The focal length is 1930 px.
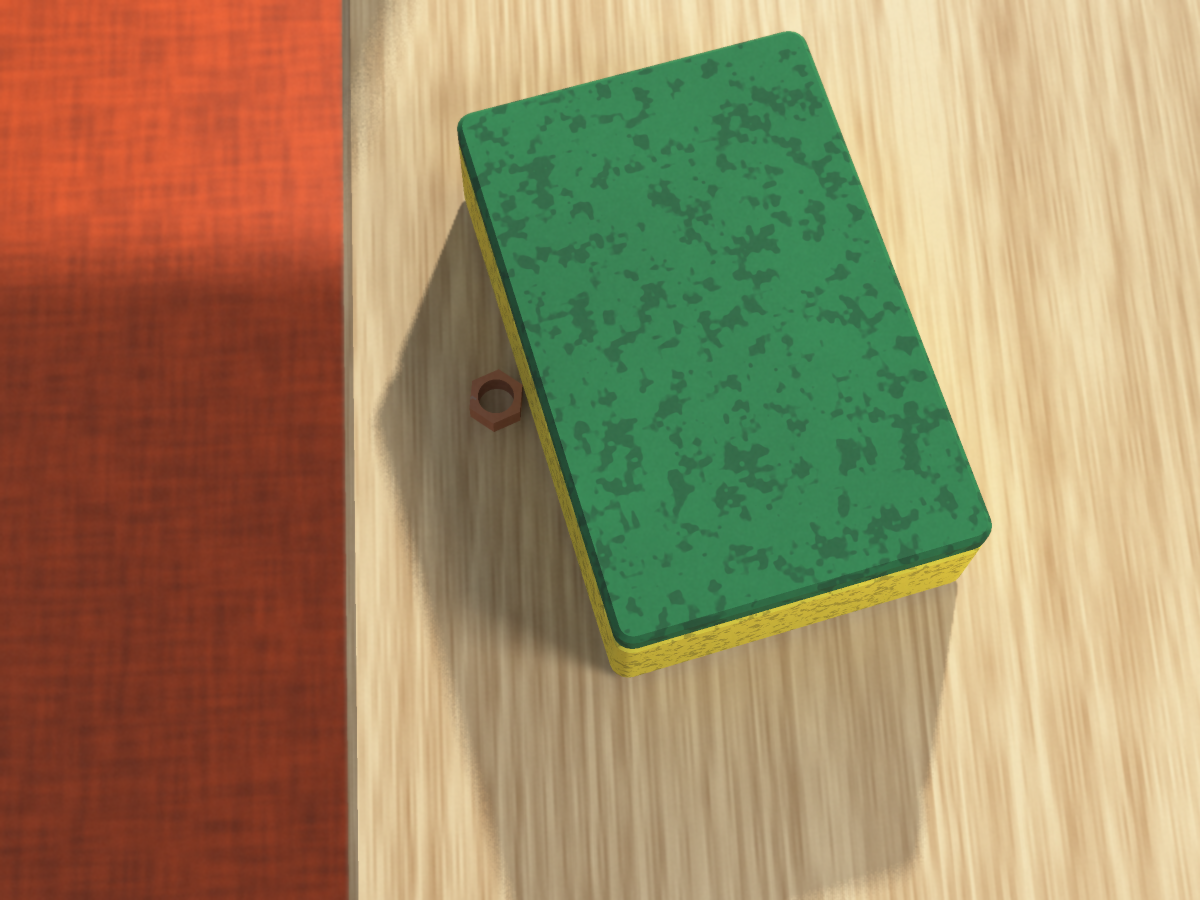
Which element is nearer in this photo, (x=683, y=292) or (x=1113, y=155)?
(x=683, y=292)

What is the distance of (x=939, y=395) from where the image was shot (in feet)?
1.126

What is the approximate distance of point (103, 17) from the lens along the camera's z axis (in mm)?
1193

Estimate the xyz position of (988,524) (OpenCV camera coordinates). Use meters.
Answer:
(0.067, 0.013, 0.336)

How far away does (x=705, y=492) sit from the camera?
336 millimetres

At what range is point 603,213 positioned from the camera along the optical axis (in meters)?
0.354

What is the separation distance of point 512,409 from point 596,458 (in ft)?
0.112

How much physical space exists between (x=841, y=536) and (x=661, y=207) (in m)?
0.070

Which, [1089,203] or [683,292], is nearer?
[683,292]

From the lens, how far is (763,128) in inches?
14.18

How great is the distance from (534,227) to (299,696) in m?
0.740

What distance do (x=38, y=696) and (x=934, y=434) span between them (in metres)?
0.812

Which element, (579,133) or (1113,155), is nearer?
(579,133)

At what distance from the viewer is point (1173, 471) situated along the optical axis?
371 millimetres

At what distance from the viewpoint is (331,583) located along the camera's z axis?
107.7 centimetres

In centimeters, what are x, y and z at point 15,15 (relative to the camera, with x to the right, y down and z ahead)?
(-36.1, -26.8, 119.2)

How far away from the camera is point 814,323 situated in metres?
0.347

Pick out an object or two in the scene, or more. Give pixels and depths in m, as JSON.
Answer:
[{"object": "sponge", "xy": [716, 353], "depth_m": 0.345}]
